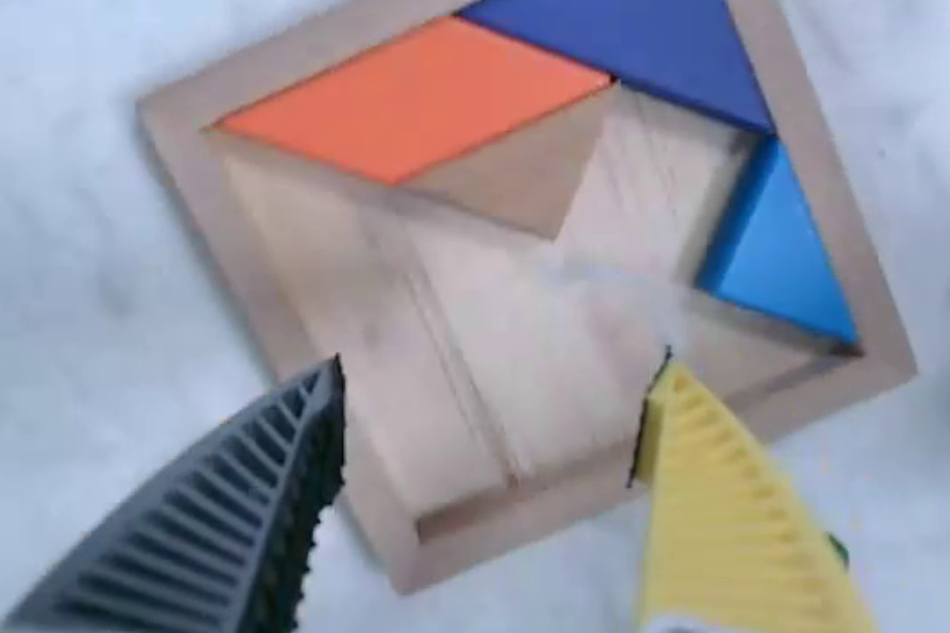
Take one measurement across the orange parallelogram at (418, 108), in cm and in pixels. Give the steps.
Real span ~ 2.4 cm
Opposite edges: (388, 44), (443, 162)
Span in the image = sqrt((443 - 388)**2 + (162 - 44)**2) = 130 px
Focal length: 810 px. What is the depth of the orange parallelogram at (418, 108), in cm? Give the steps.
Distance from the camera = focal length * real span / span in the image = 810 * 2.4 / 130 = 15.0 cm
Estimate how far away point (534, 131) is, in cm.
15.4
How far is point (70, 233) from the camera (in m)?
0.17
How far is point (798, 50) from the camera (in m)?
0.15
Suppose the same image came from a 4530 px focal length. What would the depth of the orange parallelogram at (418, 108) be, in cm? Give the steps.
Distance from the camera = focal length * real span / span in the image = 4530 * 2.4 / 130 = 83.6 cm
